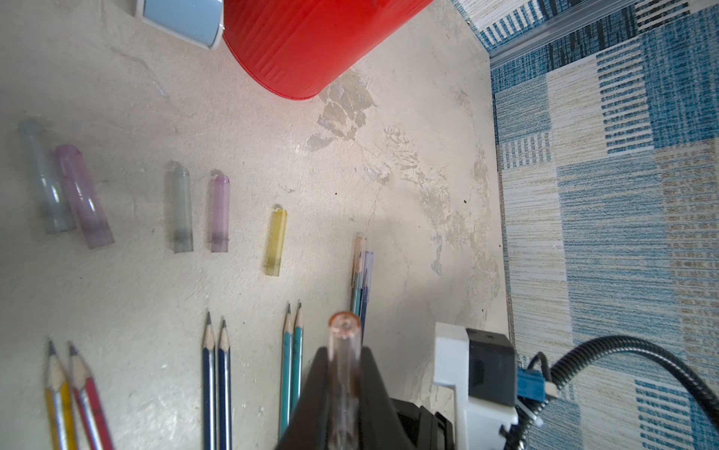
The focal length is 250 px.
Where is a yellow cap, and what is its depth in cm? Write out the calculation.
Pixel: (276, 242)
Opposite edges: (271, 275), (281, 209)
Size in pixels = sqrt((281 - 271)**2 + (275 - 209)**2) = 67 px
Actual size ~ 4.8 cm
Distance from the camera = focal length * actual size / size in pixels = 250 * 4.8 / 67 = 17.9 cm
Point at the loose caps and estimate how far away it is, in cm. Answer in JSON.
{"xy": [81, 195], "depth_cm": 12.5}
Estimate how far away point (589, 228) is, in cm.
51.8
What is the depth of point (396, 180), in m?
0.317
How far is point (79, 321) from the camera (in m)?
0.122
